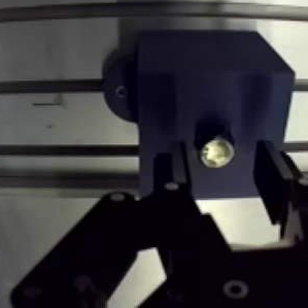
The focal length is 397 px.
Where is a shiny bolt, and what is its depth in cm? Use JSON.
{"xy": [215, 151], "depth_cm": 18.0}
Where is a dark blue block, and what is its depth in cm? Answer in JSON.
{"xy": [212, 86], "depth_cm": 17.5}
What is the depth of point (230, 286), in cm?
8.1
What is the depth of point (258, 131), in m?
0.185
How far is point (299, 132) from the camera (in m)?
0.274
